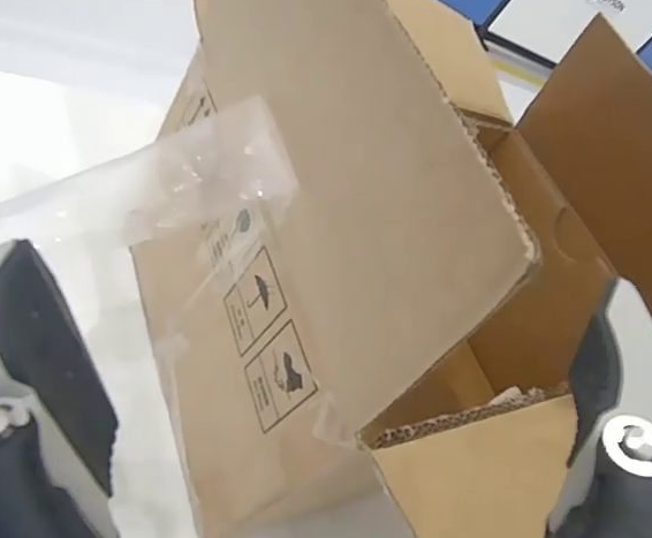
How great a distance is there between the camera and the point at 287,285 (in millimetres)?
226

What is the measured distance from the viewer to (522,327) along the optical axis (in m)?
0.46

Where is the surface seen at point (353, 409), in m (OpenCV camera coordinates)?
(0.010, 0.050, 0.196)

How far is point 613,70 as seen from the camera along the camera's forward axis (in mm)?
397

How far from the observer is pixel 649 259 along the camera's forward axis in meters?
0.39

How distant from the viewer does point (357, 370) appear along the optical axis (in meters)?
0.19

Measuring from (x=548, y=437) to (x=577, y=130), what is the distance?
27.3 centimetres

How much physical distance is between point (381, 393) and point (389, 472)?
34mm

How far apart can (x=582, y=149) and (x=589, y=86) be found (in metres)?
0.05

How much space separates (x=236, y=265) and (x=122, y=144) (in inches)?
9.75

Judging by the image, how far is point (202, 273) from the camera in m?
0.29

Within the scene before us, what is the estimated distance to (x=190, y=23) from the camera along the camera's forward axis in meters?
1.81

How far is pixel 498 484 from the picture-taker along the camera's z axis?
21.5 centimetres

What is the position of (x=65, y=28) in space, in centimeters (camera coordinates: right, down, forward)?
(-72.2, -66.6, 147.6)

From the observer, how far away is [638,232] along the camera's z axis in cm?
39.0

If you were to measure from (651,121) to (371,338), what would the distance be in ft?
1.03

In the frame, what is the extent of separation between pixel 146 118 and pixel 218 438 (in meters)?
0.31

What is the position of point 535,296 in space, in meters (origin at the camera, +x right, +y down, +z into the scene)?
(0.173, 0.023, 0.455)
